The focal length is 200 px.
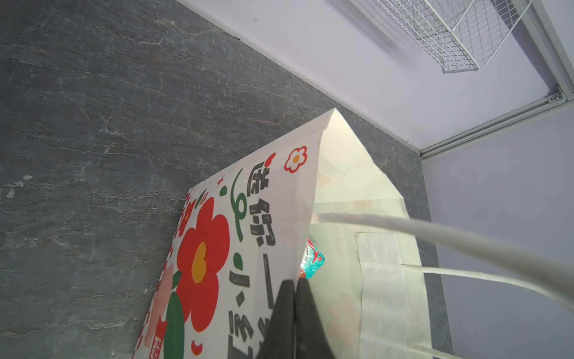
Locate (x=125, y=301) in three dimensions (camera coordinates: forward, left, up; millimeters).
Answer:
(257, 211, -149)

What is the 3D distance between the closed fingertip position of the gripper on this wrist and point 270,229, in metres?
0.030

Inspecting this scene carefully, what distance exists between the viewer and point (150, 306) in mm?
267

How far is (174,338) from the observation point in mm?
141

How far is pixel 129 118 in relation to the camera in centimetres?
32.0

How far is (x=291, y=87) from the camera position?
536 millimetres

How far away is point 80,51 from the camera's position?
1.025ft

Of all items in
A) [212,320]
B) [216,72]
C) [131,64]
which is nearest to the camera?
[212,320]

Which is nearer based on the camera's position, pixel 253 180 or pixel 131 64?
pixel 253 180

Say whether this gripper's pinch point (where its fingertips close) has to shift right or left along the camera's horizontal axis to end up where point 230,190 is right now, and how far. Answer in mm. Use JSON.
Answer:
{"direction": "left", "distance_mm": 46}

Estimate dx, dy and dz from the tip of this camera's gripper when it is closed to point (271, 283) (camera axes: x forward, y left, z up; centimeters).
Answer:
(0.1, 0.8, 0.4)

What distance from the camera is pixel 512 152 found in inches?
24.82

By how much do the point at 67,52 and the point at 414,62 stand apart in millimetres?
717

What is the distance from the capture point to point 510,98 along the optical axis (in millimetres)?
609

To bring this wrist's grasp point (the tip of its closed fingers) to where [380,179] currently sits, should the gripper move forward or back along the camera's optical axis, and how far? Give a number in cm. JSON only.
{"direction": "forward", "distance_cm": 8.8}

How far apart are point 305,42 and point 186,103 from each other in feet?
1.090

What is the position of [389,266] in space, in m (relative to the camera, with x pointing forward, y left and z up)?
(0.210, -0.103, -0.087)

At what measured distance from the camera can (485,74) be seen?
553mm

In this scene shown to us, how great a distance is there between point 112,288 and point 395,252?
1.122ft

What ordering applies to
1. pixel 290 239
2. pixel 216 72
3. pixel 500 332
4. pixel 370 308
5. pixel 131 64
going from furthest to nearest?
pixel 500 332 → pixel 216 72 → pixel 131 64 → pixel 370 308 → pixel 290 239

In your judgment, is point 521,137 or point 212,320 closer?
point 212,320

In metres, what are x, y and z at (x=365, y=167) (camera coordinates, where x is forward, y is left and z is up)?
(0.167, -0.062, 0.007)

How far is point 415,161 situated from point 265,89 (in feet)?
2.074

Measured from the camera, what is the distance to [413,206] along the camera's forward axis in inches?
26.73

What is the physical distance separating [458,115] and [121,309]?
3.133ft

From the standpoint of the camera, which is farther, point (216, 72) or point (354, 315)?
point (216, 72)

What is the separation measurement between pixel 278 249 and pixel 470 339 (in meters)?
0.834
